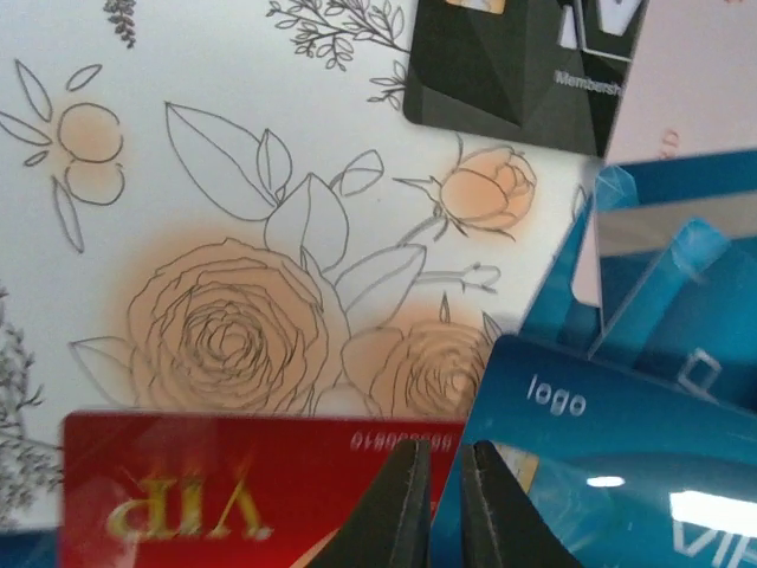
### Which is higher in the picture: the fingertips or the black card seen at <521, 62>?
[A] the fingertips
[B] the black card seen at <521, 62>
B

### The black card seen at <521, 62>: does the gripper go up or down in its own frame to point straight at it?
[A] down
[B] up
B

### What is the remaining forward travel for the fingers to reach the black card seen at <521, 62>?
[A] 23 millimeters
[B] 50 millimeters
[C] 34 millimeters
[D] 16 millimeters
C

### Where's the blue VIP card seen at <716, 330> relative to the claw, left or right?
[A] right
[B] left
A

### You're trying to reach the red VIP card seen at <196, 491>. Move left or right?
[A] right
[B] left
B

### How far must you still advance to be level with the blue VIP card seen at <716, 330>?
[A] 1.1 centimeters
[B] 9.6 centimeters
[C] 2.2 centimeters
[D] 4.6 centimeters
C

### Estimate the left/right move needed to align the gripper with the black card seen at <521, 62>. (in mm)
14 millimeters to the right.

